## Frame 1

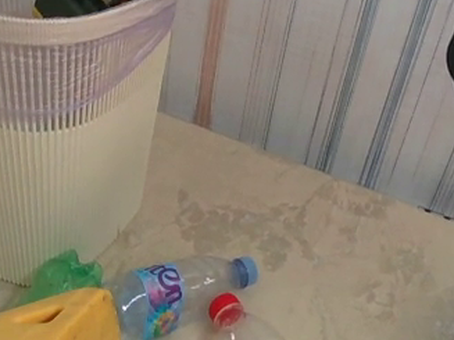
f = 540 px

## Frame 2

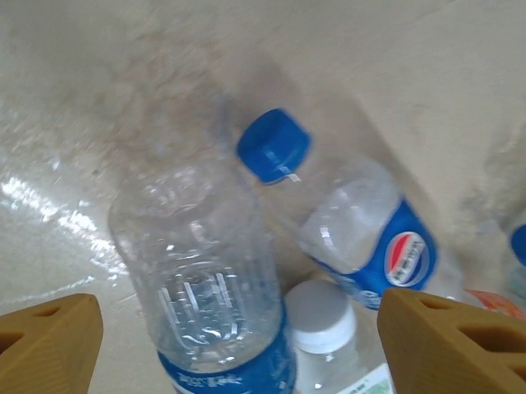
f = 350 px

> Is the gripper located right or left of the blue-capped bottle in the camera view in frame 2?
left
